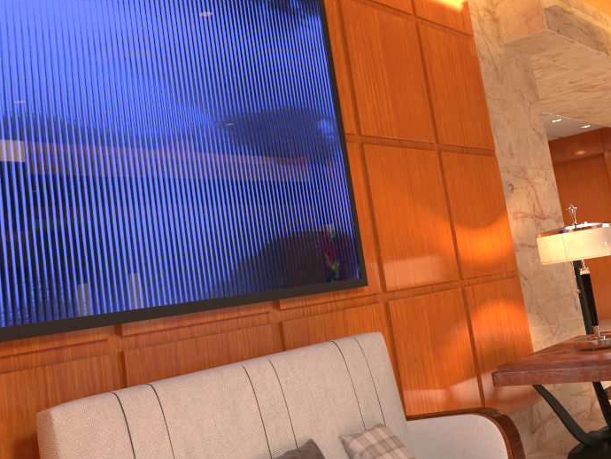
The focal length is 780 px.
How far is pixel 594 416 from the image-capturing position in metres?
5.62

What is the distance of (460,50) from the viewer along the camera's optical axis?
16.5 ft

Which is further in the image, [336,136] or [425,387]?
[425,387]

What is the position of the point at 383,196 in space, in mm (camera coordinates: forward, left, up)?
(4038, -405, 172)

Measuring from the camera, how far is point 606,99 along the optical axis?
8430mm

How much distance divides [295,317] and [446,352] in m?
1.21

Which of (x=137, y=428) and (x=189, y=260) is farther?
(x=189, y=260)

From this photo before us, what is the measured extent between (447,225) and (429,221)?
0.63 feet

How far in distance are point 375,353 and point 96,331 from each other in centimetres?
120

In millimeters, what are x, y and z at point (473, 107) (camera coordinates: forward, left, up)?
(5033, -1094, 791)

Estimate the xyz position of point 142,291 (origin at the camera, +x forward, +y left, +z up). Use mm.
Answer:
(2703, 551, -205)

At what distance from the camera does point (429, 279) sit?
425 cm

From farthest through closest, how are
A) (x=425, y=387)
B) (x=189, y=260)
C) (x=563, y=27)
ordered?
(x=563, y=27)
(x=425, y=387)
(x=189, y=260)

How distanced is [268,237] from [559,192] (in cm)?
1120

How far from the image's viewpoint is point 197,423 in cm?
250

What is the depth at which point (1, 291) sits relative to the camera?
232cm

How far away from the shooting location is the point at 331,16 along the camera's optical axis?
3948 millimetres

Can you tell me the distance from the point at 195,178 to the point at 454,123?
231 centimetres

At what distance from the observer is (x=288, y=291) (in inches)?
128

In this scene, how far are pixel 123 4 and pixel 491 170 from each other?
296cm

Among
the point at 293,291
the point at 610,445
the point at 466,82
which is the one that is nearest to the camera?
the point at 293,291

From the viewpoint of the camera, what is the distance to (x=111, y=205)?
266 centimetres

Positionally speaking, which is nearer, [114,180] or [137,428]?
[137,428]
